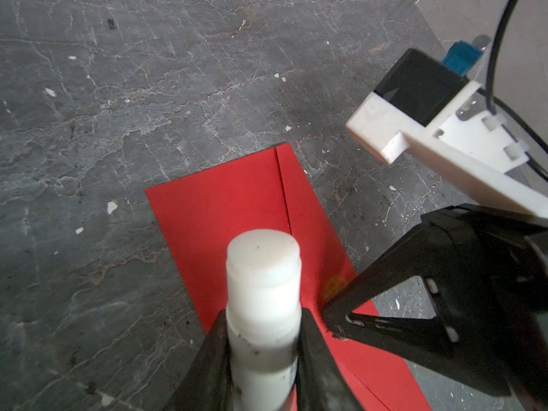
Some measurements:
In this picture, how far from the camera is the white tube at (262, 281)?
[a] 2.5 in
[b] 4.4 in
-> [a] 2.5 in
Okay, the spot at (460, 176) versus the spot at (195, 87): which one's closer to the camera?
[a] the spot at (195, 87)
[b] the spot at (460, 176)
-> [b] the spot at (460, 176)
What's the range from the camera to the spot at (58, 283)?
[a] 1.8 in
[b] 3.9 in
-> [b] 3.9 in
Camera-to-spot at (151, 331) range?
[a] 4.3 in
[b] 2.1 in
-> [a] 4.3 in
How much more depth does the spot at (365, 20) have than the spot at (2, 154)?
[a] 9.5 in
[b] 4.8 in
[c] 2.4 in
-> [a] 9.5 in
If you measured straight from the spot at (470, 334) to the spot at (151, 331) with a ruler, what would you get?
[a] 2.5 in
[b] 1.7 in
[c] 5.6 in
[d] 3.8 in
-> [c] 5.6 in
